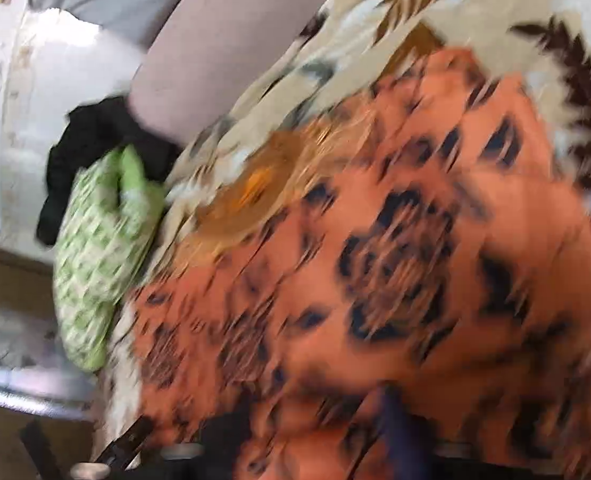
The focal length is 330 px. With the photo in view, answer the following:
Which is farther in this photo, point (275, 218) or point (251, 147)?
point (251, 147)

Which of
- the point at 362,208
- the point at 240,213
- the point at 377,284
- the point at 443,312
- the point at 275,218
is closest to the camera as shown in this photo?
the point at 443,312

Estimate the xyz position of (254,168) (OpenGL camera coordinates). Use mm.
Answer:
(-40, 70, -310)

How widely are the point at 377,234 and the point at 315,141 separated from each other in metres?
0.121

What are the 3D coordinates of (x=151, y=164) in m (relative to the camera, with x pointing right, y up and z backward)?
(-0.249, 0.140, -0.523)

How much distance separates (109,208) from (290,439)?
491 millimetres

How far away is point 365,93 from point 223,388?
0.812ft

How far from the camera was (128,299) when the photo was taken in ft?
2.010

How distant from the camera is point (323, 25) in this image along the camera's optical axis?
1.100 ft

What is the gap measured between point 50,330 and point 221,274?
3.854 ft

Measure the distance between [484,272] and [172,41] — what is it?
0.527 m

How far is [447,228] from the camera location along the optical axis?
13.5 centimetres

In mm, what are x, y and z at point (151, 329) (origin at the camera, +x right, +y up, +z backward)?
(-179, -103, -363)

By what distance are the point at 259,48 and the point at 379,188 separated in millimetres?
337

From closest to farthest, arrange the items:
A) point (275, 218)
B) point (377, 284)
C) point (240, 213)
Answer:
point (377, 284), point (275, 218), point (240, 213)

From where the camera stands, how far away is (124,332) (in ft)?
1.839

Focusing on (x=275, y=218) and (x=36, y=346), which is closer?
(x=275, y=218)

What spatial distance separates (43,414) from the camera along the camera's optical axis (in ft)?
2.591

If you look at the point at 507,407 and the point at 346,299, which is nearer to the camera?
the point at 507,407

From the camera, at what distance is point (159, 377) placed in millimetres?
324

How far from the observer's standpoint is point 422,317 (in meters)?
0.129

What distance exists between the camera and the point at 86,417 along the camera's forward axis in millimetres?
902

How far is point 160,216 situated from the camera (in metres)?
0.550
